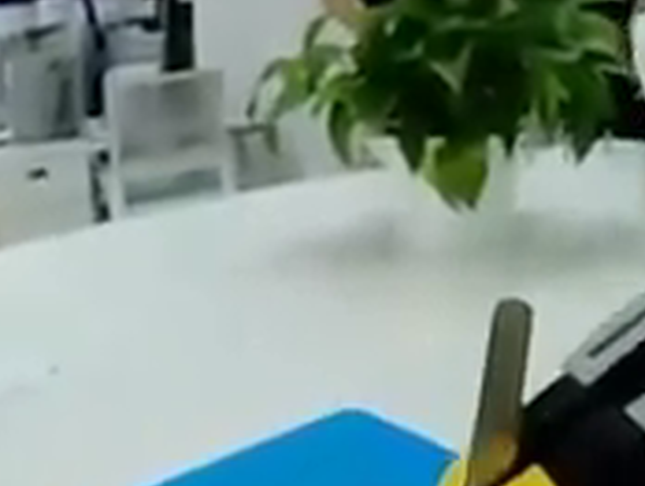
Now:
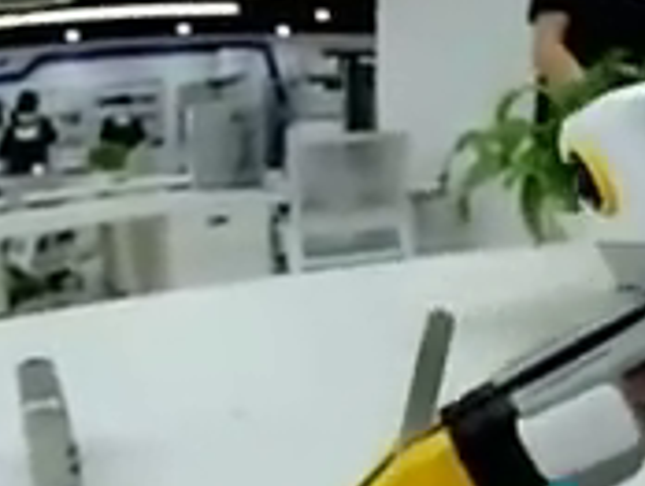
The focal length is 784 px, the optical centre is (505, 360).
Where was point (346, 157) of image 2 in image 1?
[163, 98]
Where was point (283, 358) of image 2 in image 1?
[99, 308]
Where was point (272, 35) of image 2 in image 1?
out of view
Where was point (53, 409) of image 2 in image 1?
out of view
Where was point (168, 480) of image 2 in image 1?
out of view
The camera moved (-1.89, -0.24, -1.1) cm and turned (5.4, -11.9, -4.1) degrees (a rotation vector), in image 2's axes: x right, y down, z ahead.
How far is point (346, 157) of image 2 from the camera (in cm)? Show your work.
In image 1: (163, 98)
Lens distortion: too large to triangulate
Depth ≈ 298.9 cm
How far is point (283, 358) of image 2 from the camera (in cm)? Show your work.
In image 1: (99, 308)
Lens distortion: too large to triangulate
Depth ≈ 75.4 cm
